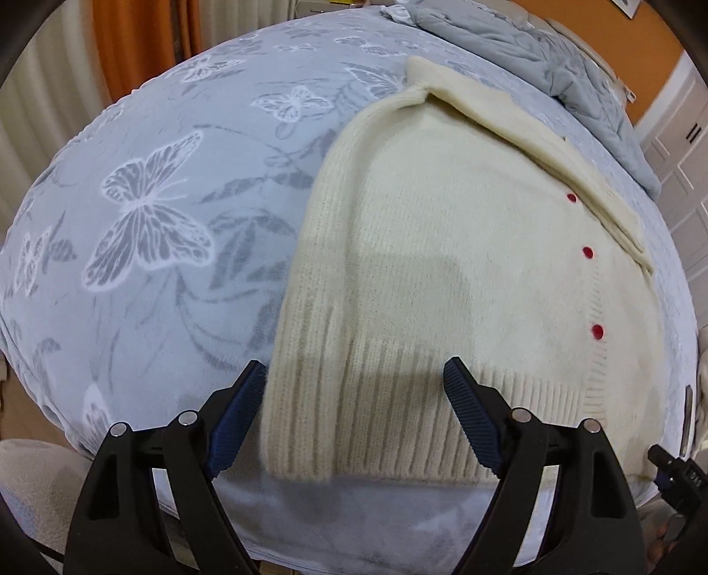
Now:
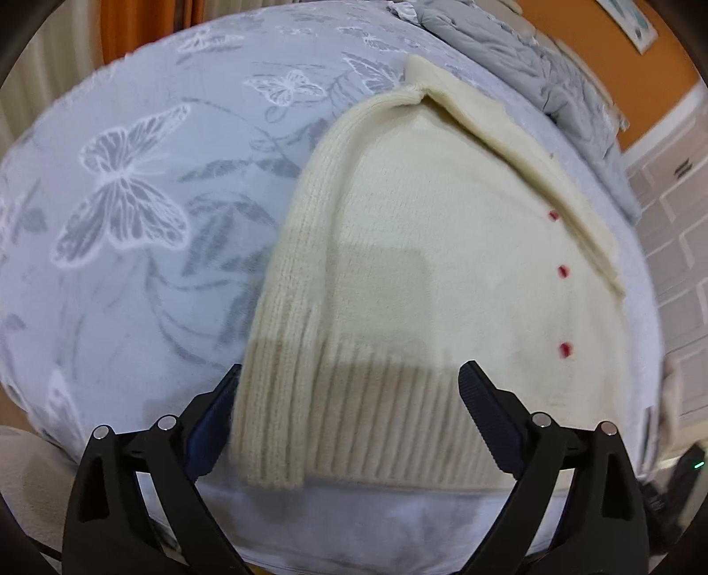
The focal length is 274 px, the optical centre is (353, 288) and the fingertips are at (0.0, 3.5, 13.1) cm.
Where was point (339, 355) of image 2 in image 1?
[367, 353]
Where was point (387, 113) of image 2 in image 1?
[393, 115]
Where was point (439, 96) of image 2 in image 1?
[442, 93]
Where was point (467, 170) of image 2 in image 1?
[480, 162]
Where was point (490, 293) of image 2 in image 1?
[514, 281]
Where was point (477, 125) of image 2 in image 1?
[484, 117]
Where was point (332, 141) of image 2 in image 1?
[340, 149]
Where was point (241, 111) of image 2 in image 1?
[252, 131]
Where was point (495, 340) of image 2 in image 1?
[523, 328]
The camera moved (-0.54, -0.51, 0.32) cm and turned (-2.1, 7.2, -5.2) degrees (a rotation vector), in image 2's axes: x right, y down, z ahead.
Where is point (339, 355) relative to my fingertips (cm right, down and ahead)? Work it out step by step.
Match in image 1: (367, 353)
Lens distortion: small
Without the rotation = (367, 353) rotated by (2.1, -7.2, 5.2) degrees = (327, 342)
Shift in y = 342 − 355 = -13 px
Pixels from centre = 342 − 288 = 54 px
Depth = (focal length × move down − pixels from centre × move ahead) / shift = (274 × (-0.51) − 54 × 0.32) / (-13) = (-139.74 − 17.28) / (-13) = -157.02 / (-13) = 12.1 cm
Right of the camera = (x − centre x) × depth / focal length = (339 − 353) × 12.1 / 274 = -0.6 cm
Down from the camera = (y − centre y) × depth / focal length = (355 − 288) × 12.1 / 274 = 3.0 cm
From the fingertips = (right, down, depth) − fingertips = (-0.6, 3.0, 12.1) − (0.0, 3.5, 13.1) = (-0.6, -0.5, -1.0) cm
Would the fingertips close on that exact spot? yes
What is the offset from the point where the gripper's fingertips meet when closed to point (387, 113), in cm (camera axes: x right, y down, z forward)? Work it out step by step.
Match in image 1: (393, 115)
Lens distortion: too large to triangulate
Estimated depth ≈ 18.2 cm
Right of the camera ≈ 2.7 cm
Down from the camera ≈ -13.8 cm
From the fingertips = (right, down, depth) − fingertips = (2.7, -13.8, 18.2) − (0.0, 3.5, 13.1) = (2.7, -17.3, 5.1) cm
Would the fingertips close on that exact spot? no
